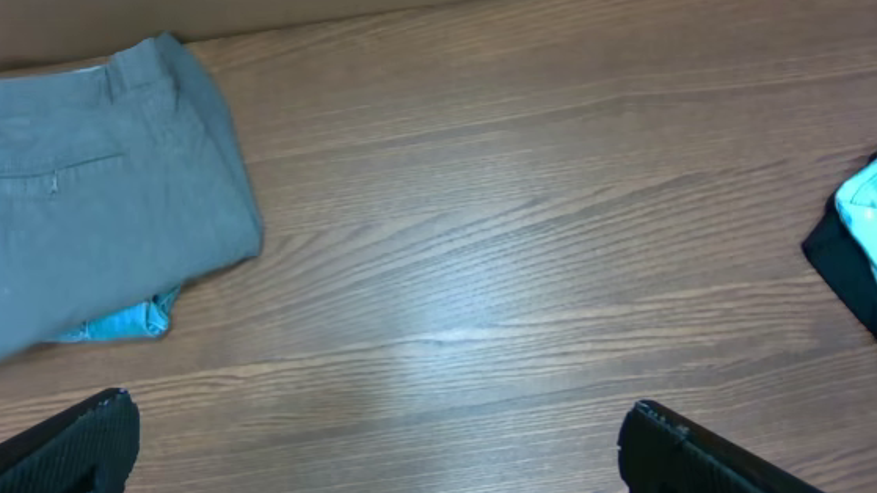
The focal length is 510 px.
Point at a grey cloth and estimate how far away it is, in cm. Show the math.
Pixel: (79, 160)
Opposite edges: (61, 73), (111, 312)
Size in the image = √((111 - 61)² + (312 - 73)²) = 244 px
True size ≈ 23.8 cm
Distance = focal length · true size / size in the image = 510 · 23.8 / 244 = 49.7 cm
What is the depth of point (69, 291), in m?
0.443
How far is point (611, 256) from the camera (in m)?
0.519
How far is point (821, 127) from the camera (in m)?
0.550
